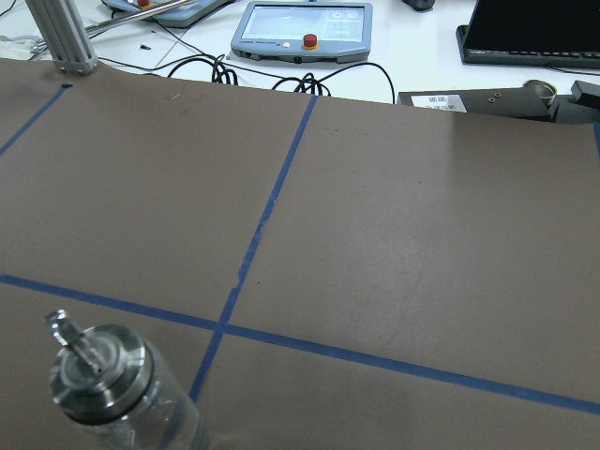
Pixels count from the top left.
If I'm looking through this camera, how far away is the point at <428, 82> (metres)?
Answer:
0.864 metres
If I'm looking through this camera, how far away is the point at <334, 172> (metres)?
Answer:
0.562 metres
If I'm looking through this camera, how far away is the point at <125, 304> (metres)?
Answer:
0.447 metres
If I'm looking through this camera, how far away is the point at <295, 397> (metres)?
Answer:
0.384 metres
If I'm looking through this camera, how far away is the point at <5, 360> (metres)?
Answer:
0.410 metres
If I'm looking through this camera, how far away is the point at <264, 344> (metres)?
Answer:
0.416 metres
